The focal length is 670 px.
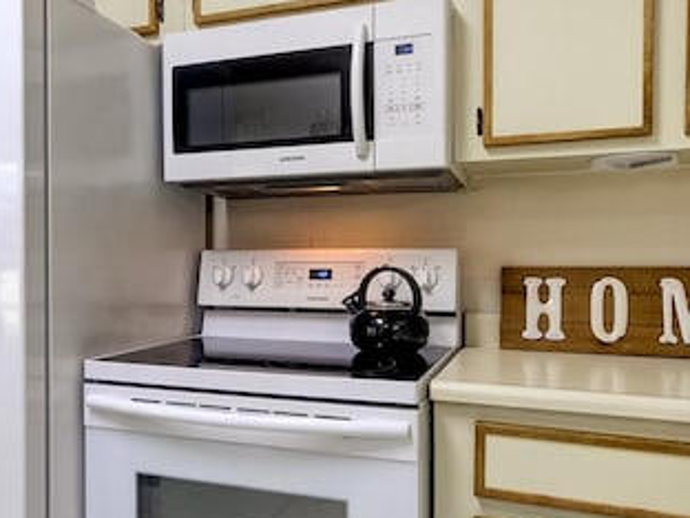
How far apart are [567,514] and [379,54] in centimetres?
103

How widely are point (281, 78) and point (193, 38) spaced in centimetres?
27

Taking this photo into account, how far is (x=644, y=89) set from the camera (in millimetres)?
1465

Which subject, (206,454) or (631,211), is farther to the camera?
(631,211)

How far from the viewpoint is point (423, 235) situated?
76.4 inches

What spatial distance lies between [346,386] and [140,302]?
0.67 meters

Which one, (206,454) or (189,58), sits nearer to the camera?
(206,454)

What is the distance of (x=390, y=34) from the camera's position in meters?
1.54

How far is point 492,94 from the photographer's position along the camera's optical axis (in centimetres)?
156

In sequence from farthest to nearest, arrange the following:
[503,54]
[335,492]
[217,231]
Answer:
[217,231] > [503,54] > [335,492]

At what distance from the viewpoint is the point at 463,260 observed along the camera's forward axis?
1.91 metres

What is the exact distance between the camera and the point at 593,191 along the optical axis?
1.82 meters

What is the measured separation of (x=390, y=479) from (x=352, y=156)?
73cm

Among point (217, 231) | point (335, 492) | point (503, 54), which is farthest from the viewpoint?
point (217, 231)

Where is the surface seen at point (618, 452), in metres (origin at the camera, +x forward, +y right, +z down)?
(1.21, 0.46, 0.33)

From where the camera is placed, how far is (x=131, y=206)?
1631mm

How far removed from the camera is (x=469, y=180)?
73.6 inches

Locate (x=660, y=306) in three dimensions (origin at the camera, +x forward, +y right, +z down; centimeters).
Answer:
(172, 76, 12)

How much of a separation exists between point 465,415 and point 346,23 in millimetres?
924

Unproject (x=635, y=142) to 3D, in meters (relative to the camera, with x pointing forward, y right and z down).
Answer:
(1.49, 0.61, -0.25)

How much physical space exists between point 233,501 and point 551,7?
1270mm

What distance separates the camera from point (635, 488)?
47.3 inches
